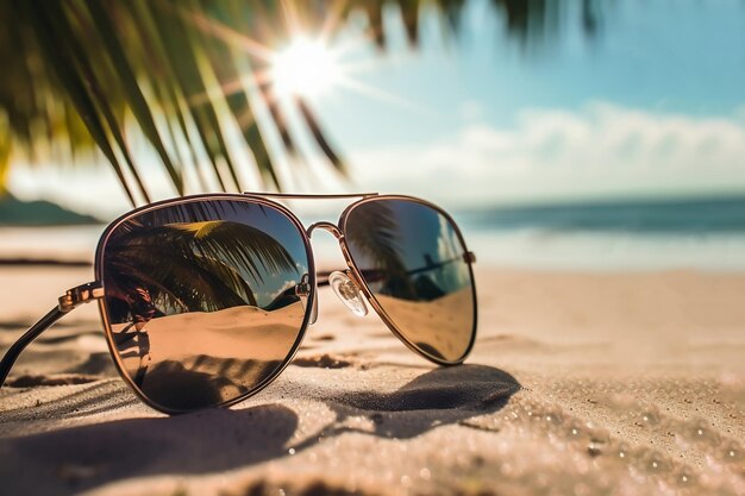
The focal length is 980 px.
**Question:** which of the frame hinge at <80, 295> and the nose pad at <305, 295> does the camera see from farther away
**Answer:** the nose pad

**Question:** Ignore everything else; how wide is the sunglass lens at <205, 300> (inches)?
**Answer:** around 2.2 in

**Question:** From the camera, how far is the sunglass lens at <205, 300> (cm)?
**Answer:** around 24.3 cm

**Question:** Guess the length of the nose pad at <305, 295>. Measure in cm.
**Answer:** around 1.3 cm

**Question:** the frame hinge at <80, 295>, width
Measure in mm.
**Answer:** around 4 mm

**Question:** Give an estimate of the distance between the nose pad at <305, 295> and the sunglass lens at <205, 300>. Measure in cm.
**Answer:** around 3.5 cm

